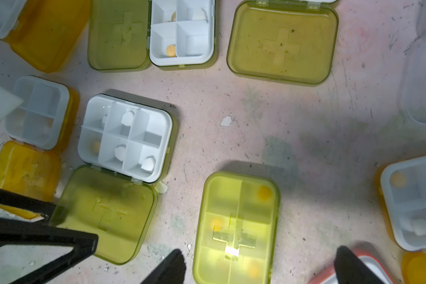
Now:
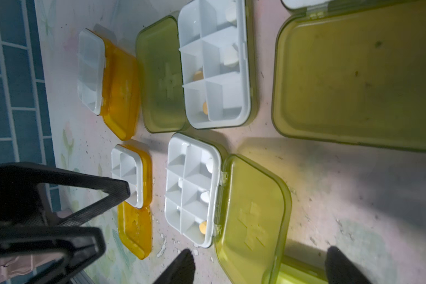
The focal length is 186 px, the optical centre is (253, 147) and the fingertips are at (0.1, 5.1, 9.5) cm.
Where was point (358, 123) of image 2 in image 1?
[280, 72]
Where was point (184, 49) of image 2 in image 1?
out of view
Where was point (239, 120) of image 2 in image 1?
[203, 58]
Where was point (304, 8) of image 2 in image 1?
out of view
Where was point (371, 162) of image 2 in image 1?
[286, 97]
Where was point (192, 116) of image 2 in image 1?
[154, 55]
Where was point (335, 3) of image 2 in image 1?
[272, 0]
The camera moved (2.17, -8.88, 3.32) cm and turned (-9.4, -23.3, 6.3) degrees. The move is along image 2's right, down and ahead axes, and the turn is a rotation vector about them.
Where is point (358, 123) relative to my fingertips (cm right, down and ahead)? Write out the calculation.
In image 1: (280, 72)
Lens distortion: small
Corrected for the turn = (280, 72) rotated by (9.4, 23.3, -6.3) degrees = (361, 9)
Disparity in y = 9 - 123 = -114 px
Pixels from centre = 9 - 147 = -138 px
Depth = (focal length * move down - pixels from centre * move ahead) / disparity = (186 * (-8.88) - (-138) * 3.32) / (-114) = (-1651.68 - (-458.16)) / (-114) = -1193.52 / (-114) = 10.5 cm
Right of the camera = (x - centre x) * depth / focal length = (358 - 253) * 10.5 / 186 = 5.9 cm
Down from the camera = (y - centre y) * depth / focal length = (123 - 147) * 10.5 / 186 = -1.4 cm
From the fingertips = (right, down, depth) - fingertips = (5.9, -1.4, 10.5) - (0.1, 5.1, 9.5) = (5.8, -6.5, 1.0) cm
Would the fingertips close on that exact spot? no
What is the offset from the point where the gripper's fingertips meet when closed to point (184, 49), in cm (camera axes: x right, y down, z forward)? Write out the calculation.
In image 1: out of view, so can't triangulate
Estimated depth ~ 16.0 cm
Right of the camera ~ -6.0 cm
Down from the camera ~ -7.9 cm
From the fingertips = (right, down, depth) - fingertips = (-6.0, -7.9, 16.0) - (0.1, 5.1, 9.5) = (-6.1, -13.0, 6.5) cm
Would the fingertips close on that exact spot? no
